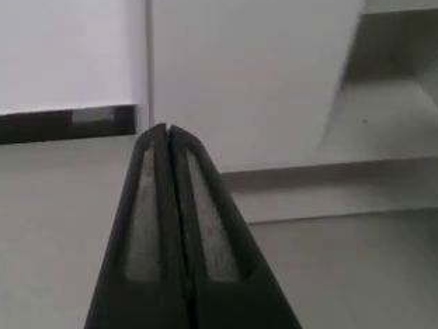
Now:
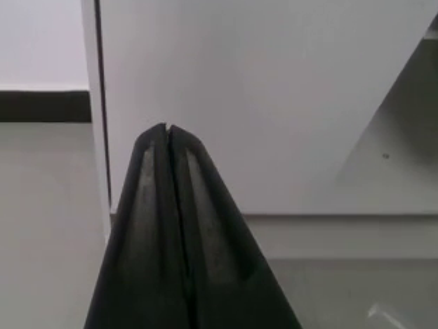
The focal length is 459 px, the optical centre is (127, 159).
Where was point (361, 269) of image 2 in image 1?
[361, 220]
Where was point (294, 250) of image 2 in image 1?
[303, 210]
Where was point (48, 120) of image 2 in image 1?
[85, 133]
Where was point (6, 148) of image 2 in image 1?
[52, 158]
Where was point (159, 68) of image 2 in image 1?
[193, 40]
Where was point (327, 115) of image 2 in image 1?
[313, 71]
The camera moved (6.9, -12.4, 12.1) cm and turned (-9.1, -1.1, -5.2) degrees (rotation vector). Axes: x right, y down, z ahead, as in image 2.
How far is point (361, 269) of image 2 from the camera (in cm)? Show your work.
In image 1: (361, 220)
Lens distortion: small
Without the rotation = (361, 220) rotated by (9.1, 1.1, 5.2) degrees = (366, 168)
Disparity in y = 168 - 269 = -101 px
Pixels from centre = 168 - 159 = 9 px
Depth = (focal length * move down - pixels from centre * move ahead) / disparity = (459 * (-12.4) - 9 * 12.1) / (-101) = (-5691.6 - 108.9) / (-101) = -5800.5 / (-101) = 57.4 cm
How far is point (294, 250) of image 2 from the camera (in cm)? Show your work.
In image 1: (303, 210)
Lens distortion: small
Without the rotation = (303, 210) rotated by (9.1, 1.1, 5.2) degrees = (310, 153)
Disparity in y = 153 - 250 = -97 px
Pixels from centre = 153 - 159 = -6 px
Depth = (focal length * move down - pixels from centre * move ahead) / disparity = (459 * (-12.4) - (-6) * 12.1) / (-97) = (-5691.6 - (-72.6)) / (-97) = -5619 / (-97) = 57.9 cm
